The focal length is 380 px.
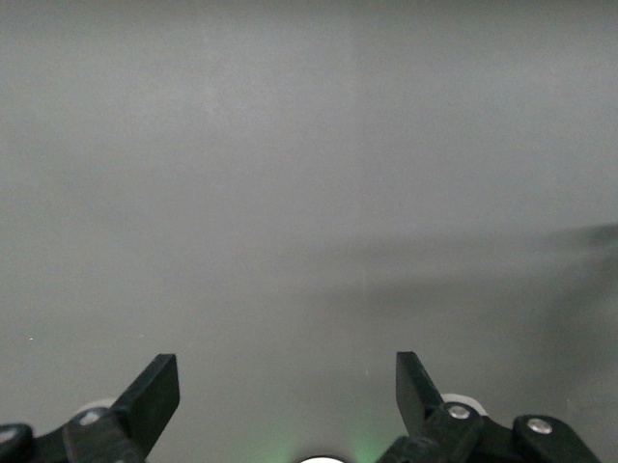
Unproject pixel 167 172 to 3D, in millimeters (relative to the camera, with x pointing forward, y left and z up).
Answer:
(571, 221, 97)

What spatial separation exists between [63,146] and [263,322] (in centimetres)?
41.3

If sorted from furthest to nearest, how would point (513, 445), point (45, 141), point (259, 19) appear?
1. point (45, 141)
2. point (259, 19)
3. point (513, 445)

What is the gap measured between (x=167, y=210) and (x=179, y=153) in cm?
9.0

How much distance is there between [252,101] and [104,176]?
25.5 centimetres

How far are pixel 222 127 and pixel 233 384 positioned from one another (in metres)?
0.429

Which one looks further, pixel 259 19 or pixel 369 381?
pixel 369 381

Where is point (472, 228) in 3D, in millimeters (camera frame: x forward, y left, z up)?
(589, -253, 12)

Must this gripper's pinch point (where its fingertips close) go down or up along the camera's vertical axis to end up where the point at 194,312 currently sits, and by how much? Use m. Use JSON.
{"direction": "down", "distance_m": 0.065}

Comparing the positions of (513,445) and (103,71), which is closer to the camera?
(513,445)

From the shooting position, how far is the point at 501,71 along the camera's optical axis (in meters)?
0.539

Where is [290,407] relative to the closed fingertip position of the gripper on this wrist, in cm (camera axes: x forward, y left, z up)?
(49.2, 2.8, -24.1)

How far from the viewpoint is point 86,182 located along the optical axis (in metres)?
0.574

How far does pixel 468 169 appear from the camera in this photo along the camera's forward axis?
22.40 inches

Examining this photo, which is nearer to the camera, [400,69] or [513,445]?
[513,445]

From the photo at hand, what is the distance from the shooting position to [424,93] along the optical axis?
0.546 m

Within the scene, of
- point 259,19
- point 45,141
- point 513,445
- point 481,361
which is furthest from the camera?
point 481,361

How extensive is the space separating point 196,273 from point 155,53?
1.095 feet

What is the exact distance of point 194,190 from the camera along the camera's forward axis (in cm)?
57.7

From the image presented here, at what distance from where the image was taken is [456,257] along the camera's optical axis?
0.599 m

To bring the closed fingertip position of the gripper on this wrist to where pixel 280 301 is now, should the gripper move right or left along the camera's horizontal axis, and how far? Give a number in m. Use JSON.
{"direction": "left", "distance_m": 0.041}

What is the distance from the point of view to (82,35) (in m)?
0.530

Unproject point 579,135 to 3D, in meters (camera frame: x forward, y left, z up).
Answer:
(0.558, -0.403, 0.151)

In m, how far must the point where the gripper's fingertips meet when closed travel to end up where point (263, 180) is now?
0.439

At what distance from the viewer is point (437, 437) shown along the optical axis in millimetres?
95

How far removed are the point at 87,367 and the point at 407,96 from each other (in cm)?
69.0

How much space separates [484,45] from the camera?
0.532 m
